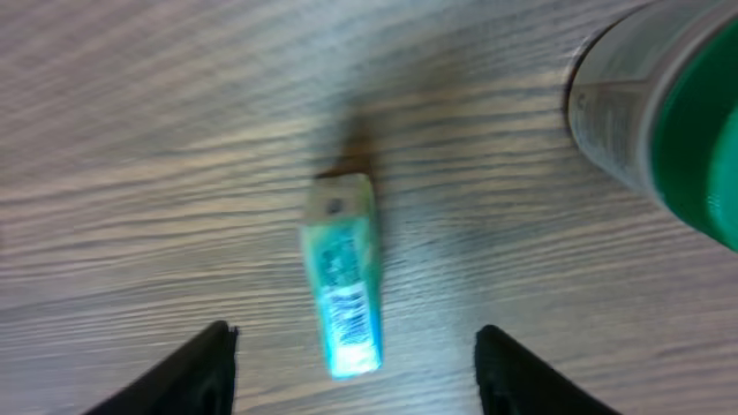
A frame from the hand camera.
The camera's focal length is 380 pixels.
Suppose a cable pulls the green lid at (695,133) and the small teal packet at (339,235) toward the lens at the same speed. Does the green lid at (695,133) arrive first?
=> yes
For someone standing behind the camera and facing the same way, is the small teal packet at (339,235) to their left or right of the green lid at (695,133)?
=> left
In a NumPy image array indexed as img[row, col] with row 0 at the top, is the row index of the green lid at (695,133) larger than that of the small teal packet at (339,235)?
=> no
A scanner reads this picture one horizontal line at a time, beginning with the bottom line. Which of the small teal packet at (339,235) or the green-lidded jar at (654,85) does it reach first?
=> the small teal packet
After turning this image a quarter turn counterclockwise, is the small teal packet at (339,235) below or above the green lid at (695,133)?
=> below
If you pull the green-lidded jar at (654,85) toward the centre of the photo, on which side of it are you, right or left?
=> left
